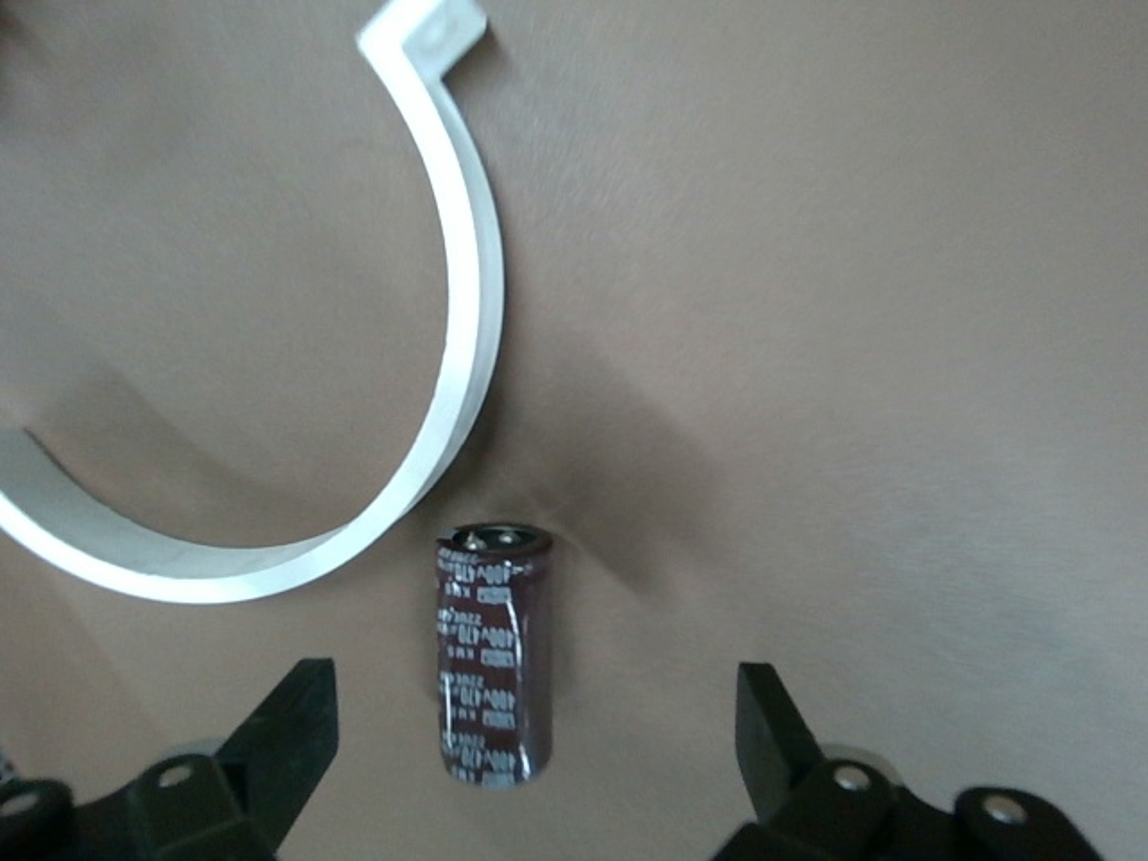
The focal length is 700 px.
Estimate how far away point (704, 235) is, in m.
0.17
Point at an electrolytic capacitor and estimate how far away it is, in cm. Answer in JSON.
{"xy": [492, 564], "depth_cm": 16.4}
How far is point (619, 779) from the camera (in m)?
0.20
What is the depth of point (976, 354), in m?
0.17
